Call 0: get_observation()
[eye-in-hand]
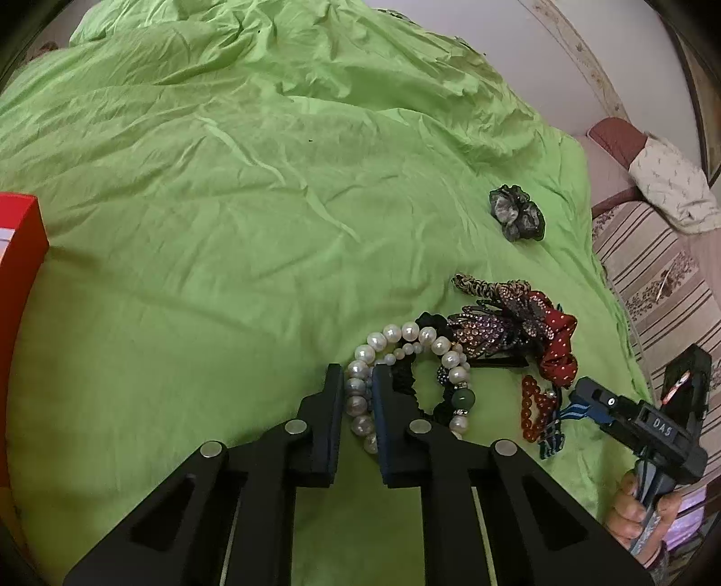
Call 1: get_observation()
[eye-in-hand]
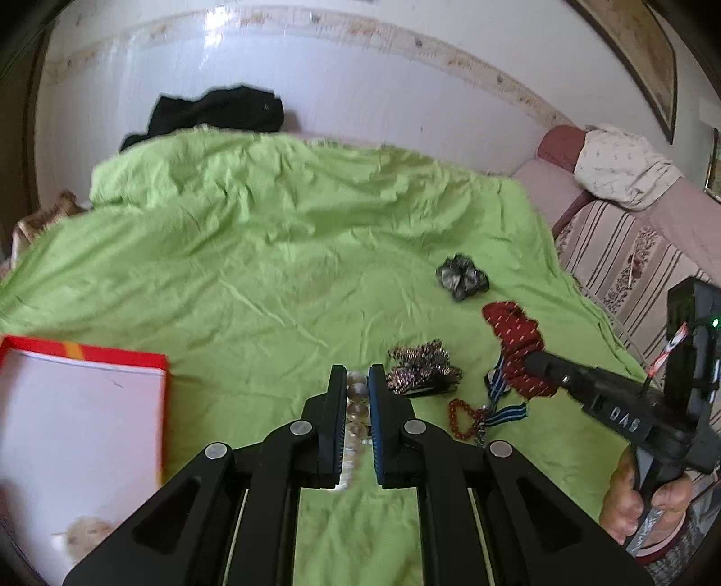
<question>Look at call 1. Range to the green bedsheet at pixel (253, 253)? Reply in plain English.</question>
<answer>The distance from the camera to the green bedsheet at pixel (253, 253) is 0.426 m.</answer>
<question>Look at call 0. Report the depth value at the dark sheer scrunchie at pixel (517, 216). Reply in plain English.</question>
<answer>The photo places the dark sheer scrunchie at pixel (517, 216) at a depth of 0.314 m.</answer>
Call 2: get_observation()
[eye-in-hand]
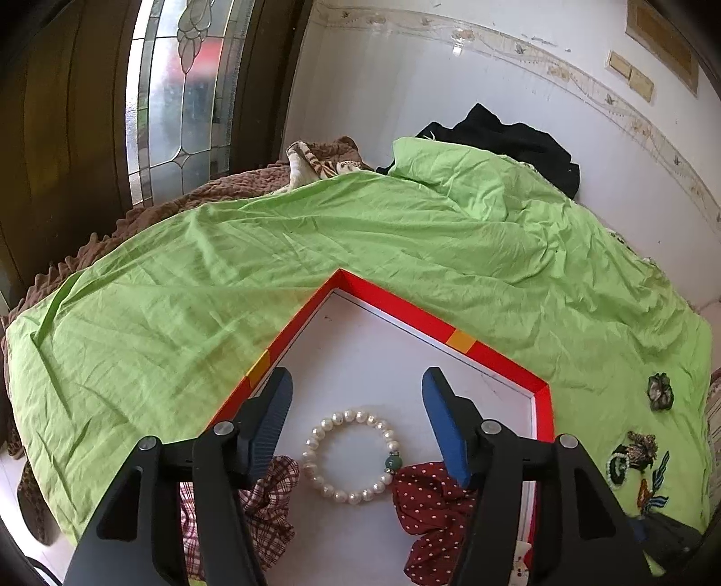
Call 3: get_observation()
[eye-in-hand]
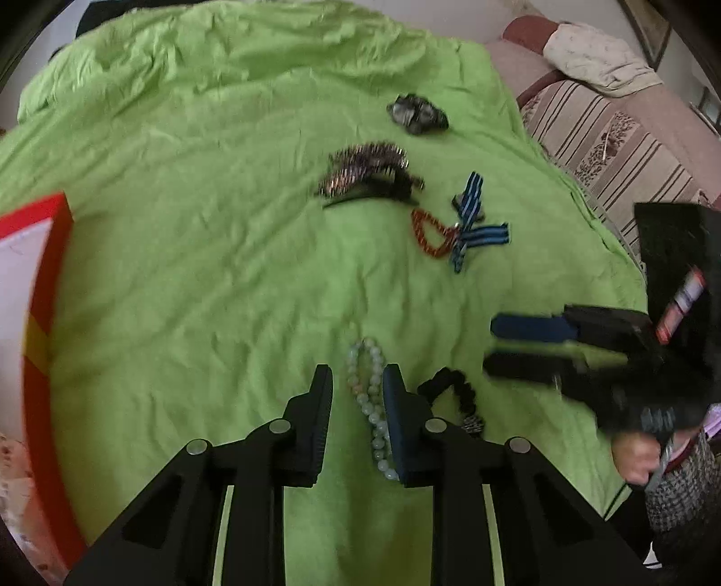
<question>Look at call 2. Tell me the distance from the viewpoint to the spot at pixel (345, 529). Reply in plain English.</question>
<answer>Relative to the camera, the spot at pixel (345, 529) sits at a depth of 0.129 m.</answer>
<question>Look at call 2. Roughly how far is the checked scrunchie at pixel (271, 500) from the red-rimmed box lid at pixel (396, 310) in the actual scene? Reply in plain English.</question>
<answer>Straight-line distance, the checked scrunchie at pixel (271, 500) to the red-rimmed box lid at pixel (396, 310): 0.197 m.</answer>
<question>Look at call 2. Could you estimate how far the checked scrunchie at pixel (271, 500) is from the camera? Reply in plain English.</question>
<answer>Seen from the camera, the checked scrunchie at pixel (271, 500) lies at a depth of 0.109 m.</answer>
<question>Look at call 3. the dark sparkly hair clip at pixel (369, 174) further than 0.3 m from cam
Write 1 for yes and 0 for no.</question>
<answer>0</answer>
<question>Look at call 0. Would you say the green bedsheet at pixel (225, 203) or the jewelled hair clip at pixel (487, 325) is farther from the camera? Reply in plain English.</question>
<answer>Comparing the green bedsheet at pixel (225, 203) with the jewelled hair clip at pixel (487, 325), the object at greater depth is the jewelled hair clip.</answer>
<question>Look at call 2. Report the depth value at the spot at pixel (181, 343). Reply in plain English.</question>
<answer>The scene depth at the spot at pixel (181, 343) is 0.189 m.</answer>
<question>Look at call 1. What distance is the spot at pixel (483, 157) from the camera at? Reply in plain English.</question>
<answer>The scene depth at the spot at pixel (483, 157) is 0.781 m.</answer>
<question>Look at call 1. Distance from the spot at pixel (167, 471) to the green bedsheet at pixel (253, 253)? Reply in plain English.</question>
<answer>The real-world distance between the green bedsheet at pixel (253, 253) and the spot at pixel (167, 471) is approximately 0.350 m.</answer>
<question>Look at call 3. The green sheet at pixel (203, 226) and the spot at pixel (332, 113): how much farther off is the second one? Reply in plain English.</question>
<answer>The difference in camera distance, the spot at pixel (332, 113) minus the green sheet at pixel (203, 226), is 0.157 m.</answer>
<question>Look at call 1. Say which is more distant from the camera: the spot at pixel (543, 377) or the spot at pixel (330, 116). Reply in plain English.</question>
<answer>As for the spot at pixel (543, 377) and the spot at pixel (330, 116), the farther away is the spot at pixel (330, 116).</answer>
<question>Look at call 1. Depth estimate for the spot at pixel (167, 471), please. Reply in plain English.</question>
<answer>The spot at pixel (167, 471) is at a depth of 0.152 m.</answer>
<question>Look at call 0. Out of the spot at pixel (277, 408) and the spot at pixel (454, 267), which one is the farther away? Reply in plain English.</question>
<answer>Between the spot at pixel (277, 408) and the spot at pixel (454, 267), the greater distance from the camera belongs to the spot at pixel (454, 267).</answer>
